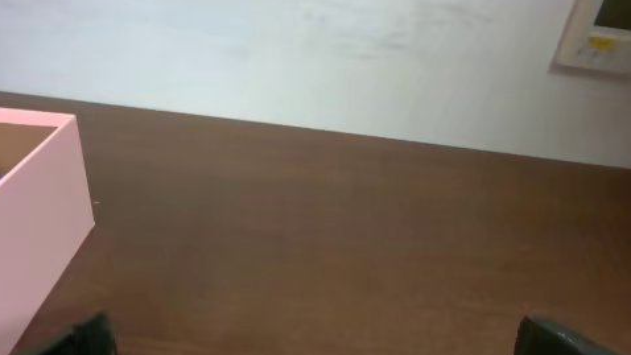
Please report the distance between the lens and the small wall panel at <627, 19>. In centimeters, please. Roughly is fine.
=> I'd estimate 53 centimeters.
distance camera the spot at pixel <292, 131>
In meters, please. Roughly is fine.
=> Depth: 0.60 meters.
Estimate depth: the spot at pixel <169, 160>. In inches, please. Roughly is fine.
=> 19 inches or so.
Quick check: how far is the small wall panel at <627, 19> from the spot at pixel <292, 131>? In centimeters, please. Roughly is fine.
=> They're about 45 centimeters apart.
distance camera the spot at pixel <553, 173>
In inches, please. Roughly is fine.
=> The camera is 23 inches from the spot at pixel <553, 173>.
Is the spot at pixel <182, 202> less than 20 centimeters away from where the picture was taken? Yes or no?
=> no
